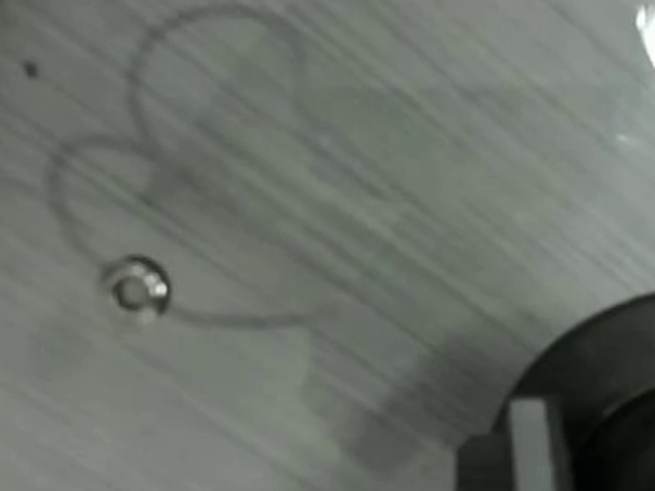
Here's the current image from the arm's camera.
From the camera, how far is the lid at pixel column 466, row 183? 20.4 cm
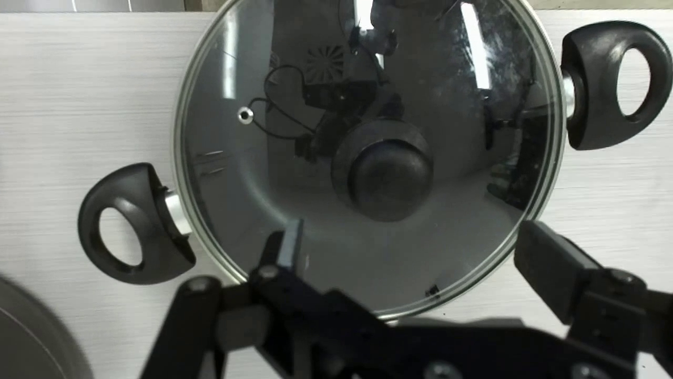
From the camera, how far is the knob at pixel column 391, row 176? 20.3 cm
